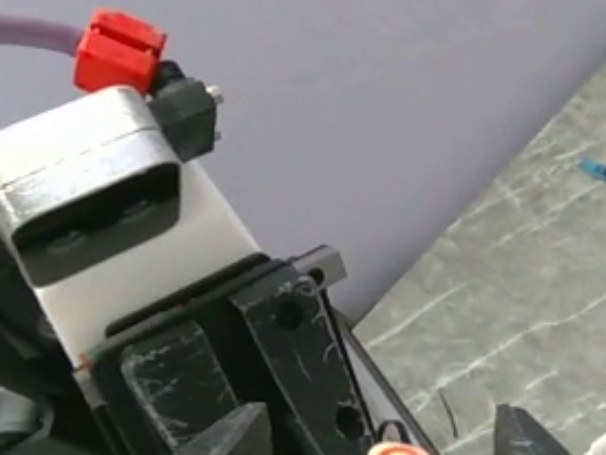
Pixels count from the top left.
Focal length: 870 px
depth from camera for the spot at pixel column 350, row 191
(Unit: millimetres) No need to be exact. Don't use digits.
Seven hundred forty-four millimetres
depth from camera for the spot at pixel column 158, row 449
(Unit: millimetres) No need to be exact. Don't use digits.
Two hundred twenty-nine millimetres
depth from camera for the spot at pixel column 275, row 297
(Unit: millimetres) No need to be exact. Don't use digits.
Two hundred twenty-eight millimetres
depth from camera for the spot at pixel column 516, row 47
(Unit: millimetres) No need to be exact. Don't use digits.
Seven hundred thirty-four millimetres
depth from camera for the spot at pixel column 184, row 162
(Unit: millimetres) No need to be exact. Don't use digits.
Two hundred thirty-two millimetres
